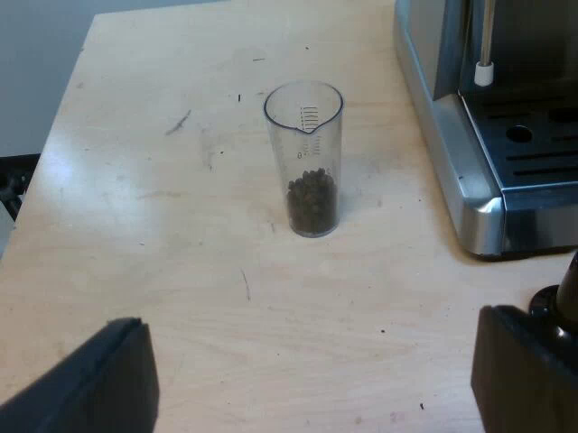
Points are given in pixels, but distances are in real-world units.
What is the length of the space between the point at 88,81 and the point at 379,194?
0.347 meters

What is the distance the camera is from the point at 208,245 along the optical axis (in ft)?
1.406

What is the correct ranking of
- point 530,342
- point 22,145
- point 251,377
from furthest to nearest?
point 22,145, point 251,377, point 530,342

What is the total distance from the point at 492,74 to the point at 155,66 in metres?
0.362

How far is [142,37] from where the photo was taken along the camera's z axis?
640 mm

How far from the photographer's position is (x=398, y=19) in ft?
1.769

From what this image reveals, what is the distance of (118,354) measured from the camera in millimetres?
100

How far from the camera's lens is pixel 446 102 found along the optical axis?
1.424 feet

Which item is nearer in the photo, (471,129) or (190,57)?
(471,129)

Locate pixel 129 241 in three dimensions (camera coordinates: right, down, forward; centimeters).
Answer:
(-13.3, 0.9, 43.8)

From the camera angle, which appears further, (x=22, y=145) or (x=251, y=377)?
(x=22, y=145)

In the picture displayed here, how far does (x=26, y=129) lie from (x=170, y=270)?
1.159m

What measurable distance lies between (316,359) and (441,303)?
95 millimetres

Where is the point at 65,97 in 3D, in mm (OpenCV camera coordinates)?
(-239, -137, 572)

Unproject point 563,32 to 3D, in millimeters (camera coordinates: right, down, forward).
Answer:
(195, -145, 403)

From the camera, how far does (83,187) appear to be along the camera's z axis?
0.483m

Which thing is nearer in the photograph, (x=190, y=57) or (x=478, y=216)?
(x=478, y=216)

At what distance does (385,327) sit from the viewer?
0.369m

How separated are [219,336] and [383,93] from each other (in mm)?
295

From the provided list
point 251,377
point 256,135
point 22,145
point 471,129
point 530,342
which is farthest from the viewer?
point 22,145

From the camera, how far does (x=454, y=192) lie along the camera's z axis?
15.40 inches

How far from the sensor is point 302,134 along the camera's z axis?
33.6 centimetres

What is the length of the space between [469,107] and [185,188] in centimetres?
24.0
